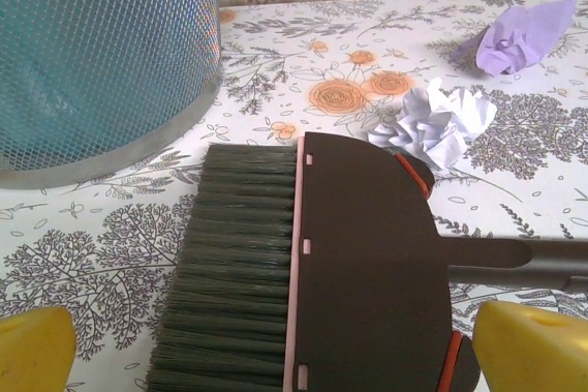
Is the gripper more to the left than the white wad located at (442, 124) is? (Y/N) Y
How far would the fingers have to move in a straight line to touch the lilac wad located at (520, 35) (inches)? The gap is 10.9 in.
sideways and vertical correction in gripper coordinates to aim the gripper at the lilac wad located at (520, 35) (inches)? It's 6.7 in right and 1.5 in up.
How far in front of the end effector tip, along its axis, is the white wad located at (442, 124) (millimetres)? Something like 127 mm.
